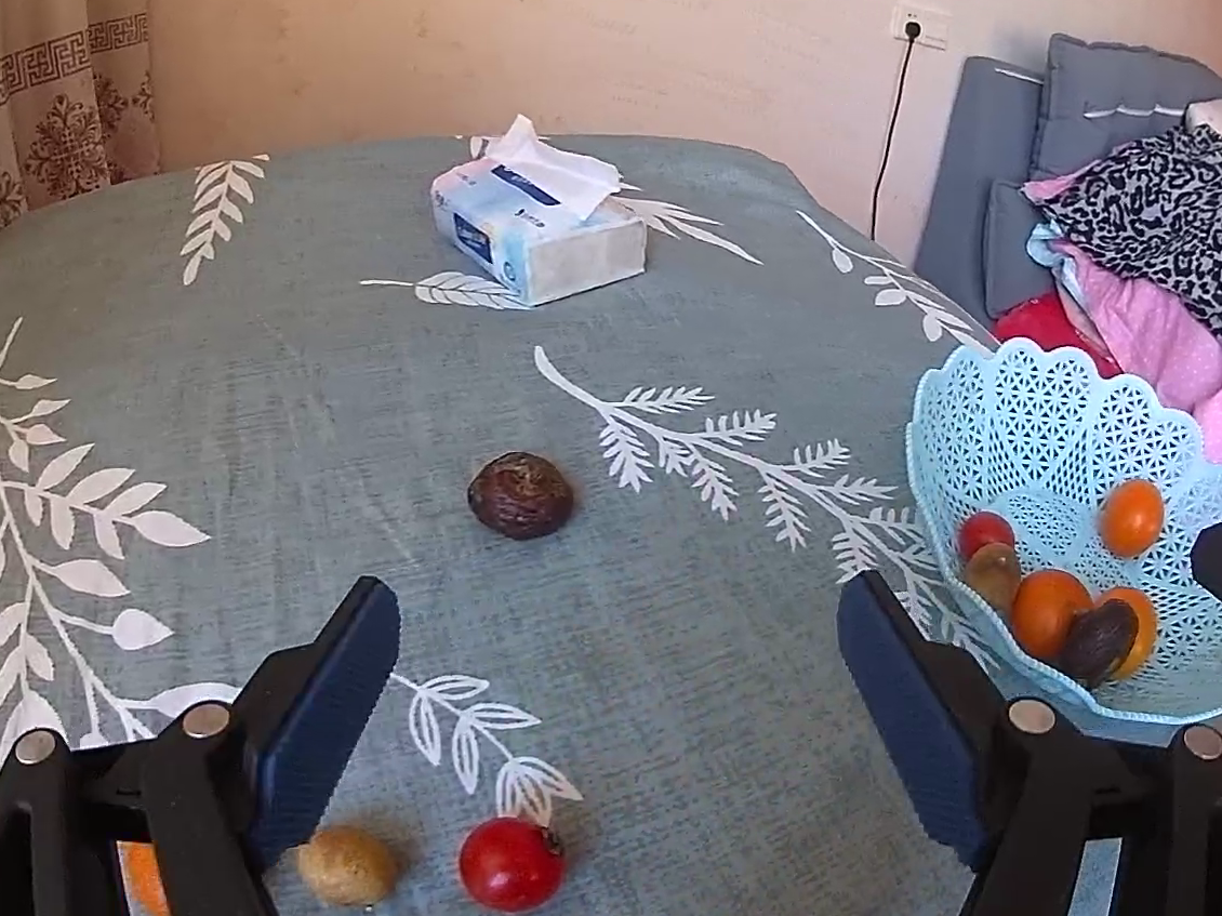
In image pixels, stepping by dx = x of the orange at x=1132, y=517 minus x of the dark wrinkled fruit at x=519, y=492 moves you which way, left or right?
right
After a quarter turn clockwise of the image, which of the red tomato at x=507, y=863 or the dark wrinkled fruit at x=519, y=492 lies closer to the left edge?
the red tomato
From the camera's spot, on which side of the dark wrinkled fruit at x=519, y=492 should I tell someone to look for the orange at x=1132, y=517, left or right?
right
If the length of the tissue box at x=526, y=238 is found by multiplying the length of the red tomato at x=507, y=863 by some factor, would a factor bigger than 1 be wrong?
no
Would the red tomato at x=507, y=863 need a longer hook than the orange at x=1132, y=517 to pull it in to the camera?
no
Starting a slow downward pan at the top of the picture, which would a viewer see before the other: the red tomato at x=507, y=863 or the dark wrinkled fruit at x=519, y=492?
the dark wrinkled fruit
